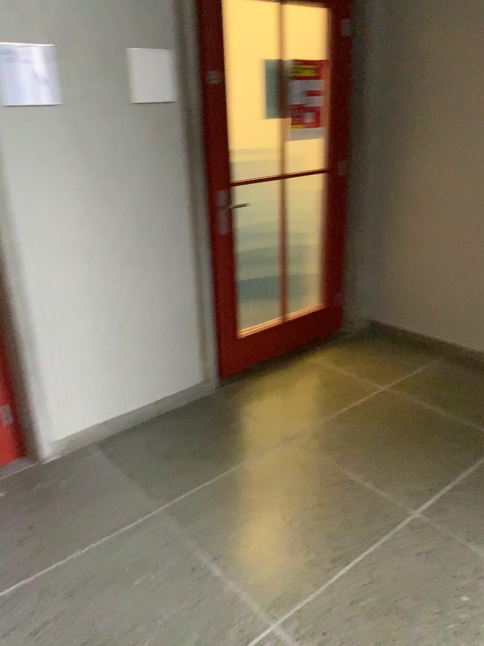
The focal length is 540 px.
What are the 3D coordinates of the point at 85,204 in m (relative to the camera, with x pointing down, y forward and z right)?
(-0.48, 2.29, -0.66)

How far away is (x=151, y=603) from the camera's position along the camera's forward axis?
5.53 feet

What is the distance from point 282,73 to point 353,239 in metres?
1.17

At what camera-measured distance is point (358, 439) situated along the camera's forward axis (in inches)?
98.7

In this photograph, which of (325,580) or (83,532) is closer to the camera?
(325,580)

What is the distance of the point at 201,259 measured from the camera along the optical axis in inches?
108

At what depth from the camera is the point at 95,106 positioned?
221 cm

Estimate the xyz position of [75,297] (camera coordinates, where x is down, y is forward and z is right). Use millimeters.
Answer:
(-80, 2373, -731)

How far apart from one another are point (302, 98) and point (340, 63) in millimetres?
367

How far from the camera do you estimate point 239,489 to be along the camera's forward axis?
2.19 m

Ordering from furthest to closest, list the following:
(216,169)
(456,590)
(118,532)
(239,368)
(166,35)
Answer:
(239,368) → (216,169) → (166,35) → (118,532) → (456,590)

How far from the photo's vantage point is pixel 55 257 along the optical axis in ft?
7.43

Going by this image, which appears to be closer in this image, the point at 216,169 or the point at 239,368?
the point at 216,169

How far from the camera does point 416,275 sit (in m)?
3.43

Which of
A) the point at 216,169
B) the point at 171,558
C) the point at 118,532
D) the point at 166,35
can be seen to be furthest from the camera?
the point at 216,169

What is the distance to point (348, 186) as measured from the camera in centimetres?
344

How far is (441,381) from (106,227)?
6.52 ft

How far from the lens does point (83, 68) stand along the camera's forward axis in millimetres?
2146

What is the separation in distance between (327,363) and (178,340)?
3.27ft

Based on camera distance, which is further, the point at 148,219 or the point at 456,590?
the point at 148,219

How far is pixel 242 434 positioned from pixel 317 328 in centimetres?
121

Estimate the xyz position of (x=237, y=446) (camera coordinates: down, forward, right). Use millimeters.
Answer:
(606, 2488, -19)

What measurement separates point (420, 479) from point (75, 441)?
5.08 ft
